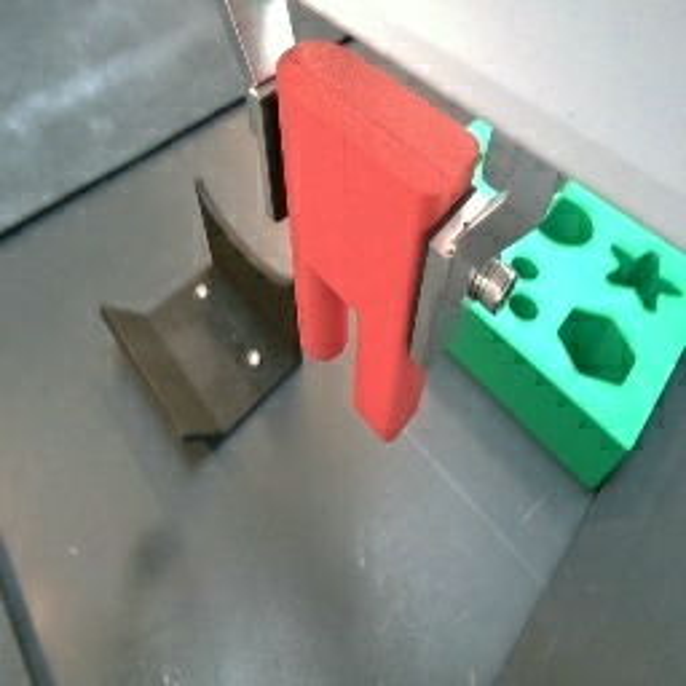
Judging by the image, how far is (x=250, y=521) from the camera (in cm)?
28.3

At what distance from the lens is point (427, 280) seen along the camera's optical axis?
0.11 meters

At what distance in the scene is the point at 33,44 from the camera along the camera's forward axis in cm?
42.3

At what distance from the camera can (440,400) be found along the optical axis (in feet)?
1.08

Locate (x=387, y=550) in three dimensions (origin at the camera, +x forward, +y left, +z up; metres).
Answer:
(0.274, -0.034, -0.103)

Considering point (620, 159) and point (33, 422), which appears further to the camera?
point (33, 422)

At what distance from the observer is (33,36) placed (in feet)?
1.39

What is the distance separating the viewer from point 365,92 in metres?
0.11

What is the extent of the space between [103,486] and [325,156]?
264 millimetres

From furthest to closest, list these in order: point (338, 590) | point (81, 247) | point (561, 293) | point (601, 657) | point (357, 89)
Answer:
point (81, 247) > point (561, 293) > point (338, 590) > point (601, 657) > point (357, 89)

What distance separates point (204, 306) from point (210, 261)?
51 mm

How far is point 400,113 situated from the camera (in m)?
0.11

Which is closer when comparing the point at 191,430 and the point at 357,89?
the point at 357,89

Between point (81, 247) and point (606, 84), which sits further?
point (81, 247)

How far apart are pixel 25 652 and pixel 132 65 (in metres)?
0.43

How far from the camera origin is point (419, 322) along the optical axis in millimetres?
124

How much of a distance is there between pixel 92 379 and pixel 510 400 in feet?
1.08

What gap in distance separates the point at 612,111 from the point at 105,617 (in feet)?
1.00

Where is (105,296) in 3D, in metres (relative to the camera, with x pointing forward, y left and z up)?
(0.378, 0.208, 0.032)

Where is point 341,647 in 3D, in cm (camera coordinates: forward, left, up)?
(24.8, -0.4, -13.6)

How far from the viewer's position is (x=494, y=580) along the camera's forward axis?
26.6cm

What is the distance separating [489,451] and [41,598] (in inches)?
12.10

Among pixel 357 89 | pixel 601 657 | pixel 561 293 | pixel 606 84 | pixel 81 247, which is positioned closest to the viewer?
pixel 606 84
